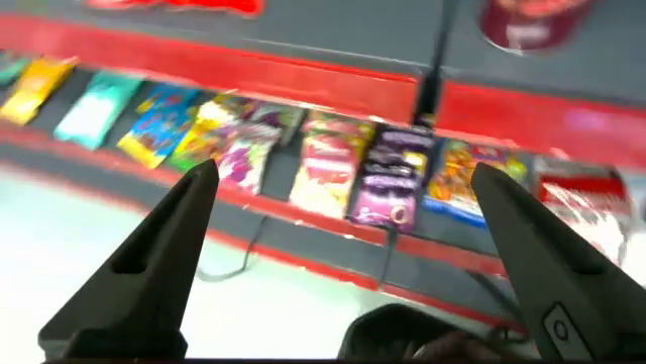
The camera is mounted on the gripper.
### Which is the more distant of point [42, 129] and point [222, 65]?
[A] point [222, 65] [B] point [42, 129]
B

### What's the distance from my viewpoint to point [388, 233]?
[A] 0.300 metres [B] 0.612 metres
B

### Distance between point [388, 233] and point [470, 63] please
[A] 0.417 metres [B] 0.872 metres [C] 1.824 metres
A

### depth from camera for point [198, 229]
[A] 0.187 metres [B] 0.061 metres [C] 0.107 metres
C

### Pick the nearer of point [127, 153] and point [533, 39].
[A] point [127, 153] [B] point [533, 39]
B

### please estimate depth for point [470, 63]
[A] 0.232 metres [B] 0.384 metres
A

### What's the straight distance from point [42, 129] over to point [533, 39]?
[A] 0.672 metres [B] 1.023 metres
B

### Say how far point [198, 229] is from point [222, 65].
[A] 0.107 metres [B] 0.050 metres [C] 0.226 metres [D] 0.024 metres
C

